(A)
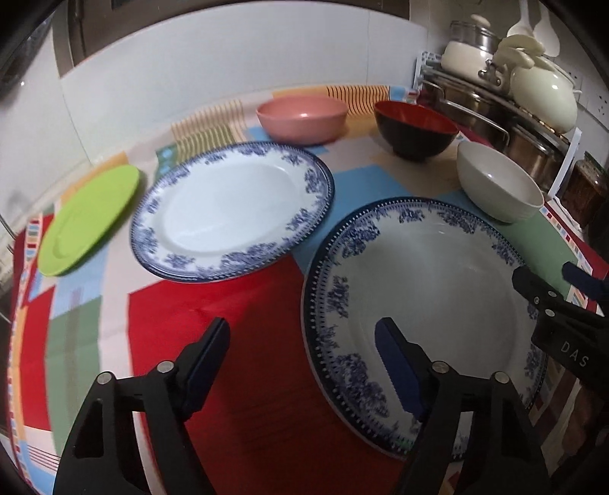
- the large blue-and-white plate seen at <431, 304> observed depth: 14.7 cm
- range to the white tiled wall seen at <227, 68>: 28.3 cm
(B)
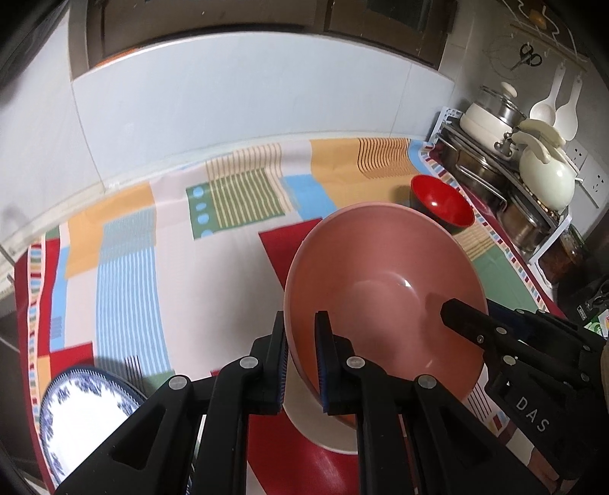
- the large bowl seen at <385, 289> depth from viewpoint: 15.9 cm
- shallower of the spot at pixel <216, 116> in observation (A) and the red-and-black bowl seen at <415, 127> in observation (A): the red-and-black bowl seen at <415, 127> in observation (A)
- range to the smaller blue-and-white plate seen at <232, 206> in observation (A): 22.1 cm
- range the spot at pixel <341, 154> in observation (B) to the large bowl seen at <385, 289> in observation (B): 32.5 cm
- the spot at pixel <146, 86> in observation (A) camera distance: 24.0 cm
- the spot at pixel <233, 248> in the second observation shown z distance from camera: 28.5 cm
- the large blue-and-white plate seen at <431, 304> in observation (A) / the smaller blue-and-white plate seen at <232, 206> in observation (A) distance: 19.7 cm
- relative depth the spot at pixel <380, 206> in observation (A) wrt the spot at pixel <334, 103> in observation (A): -10.2 cm
